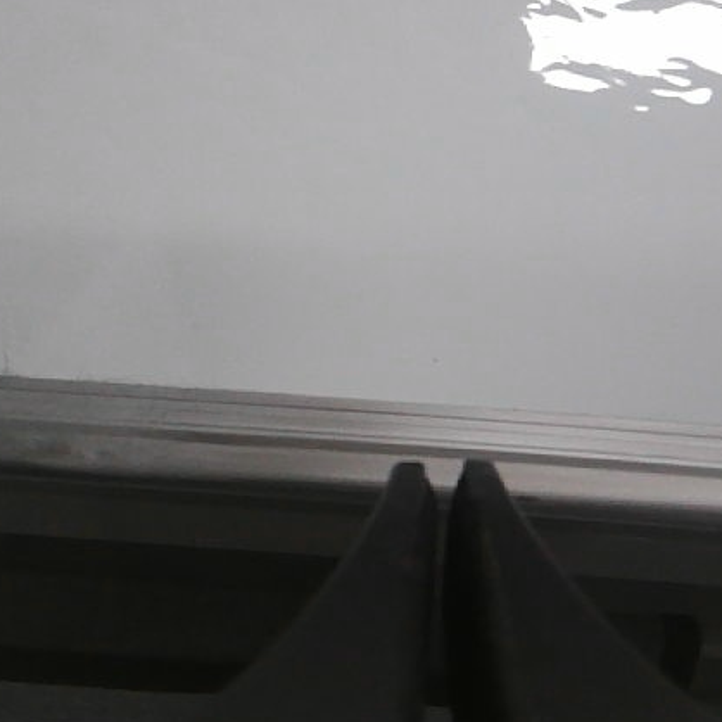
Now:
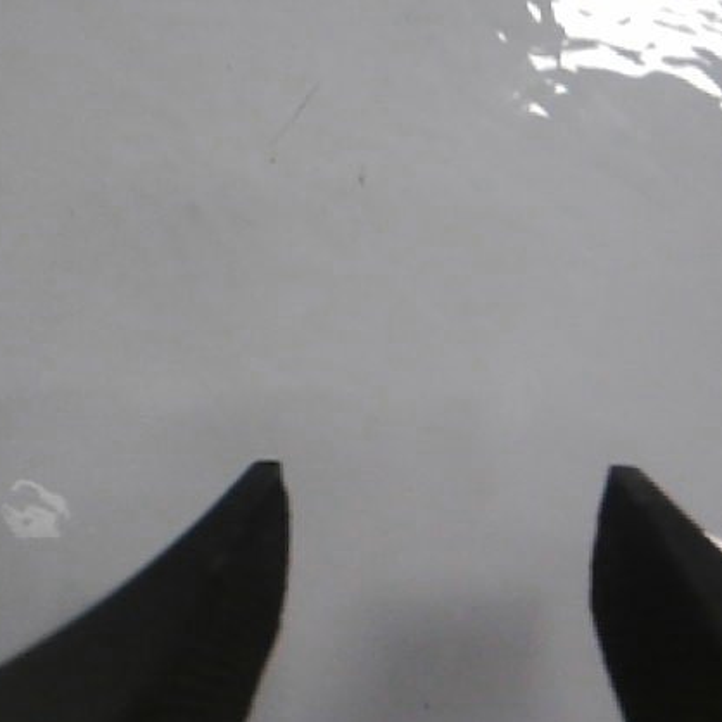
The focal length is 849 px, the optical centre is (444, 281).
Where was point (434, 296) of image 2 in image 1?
[439, 26]
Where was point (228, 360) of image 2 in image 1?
[251, 82]
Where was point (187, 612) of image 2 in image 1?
on the gripper
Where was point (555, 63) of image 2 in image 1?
out of view
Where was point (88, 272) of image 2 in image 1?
[123, 5]
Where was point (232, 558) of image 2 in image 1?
on the gripper
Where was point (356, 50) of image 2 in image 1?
out of view
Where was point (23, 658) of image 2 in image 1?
on the gripper
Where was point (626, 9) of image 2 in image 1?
out of view
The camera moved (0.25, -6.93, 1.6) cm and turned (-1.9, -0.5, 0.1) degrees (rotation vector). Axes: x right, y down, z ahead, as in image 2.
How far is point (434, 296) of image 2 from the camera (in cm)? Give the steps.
In image 1: (439, 26)
Lens distortion: small
Corrected for the turn = (439, 26) rotated by (1.9, 0.5, -0.1) degrees = (446, -5)
Shift in y = -5 - 296 = -301 px
Pixels from centre = -5 - 281 = -286 px
Depth = (focal length · move down - pixels from centre · move ahead) / shift = (849 · (-6.93) - (-286) · 1.6) / (-301) = (-5883.57 - (-457.6)) / (-301) = -5425.97 / (-301) = 18.0 cm
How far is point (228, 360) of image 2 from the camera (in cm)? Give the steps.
In image 1: (251, 82)
Lens distortion: small
Corrected for the turn = (251, 82) rotated by (1.9, 0.5, -0.1) degrees = (257, 53)
Shift in y = 53 - 360 = -307 px
Pixels from centre = 53 - 281 = -228 px
Depth = (focal length · move down - pixels from centre · move ahead) / shift = (849 · (-6.93) - (-228) · 1.6) / (-307) = (-5883.57 - (-364.8)) / (-307) = -5518.77 / (-307) = 18.0 cm
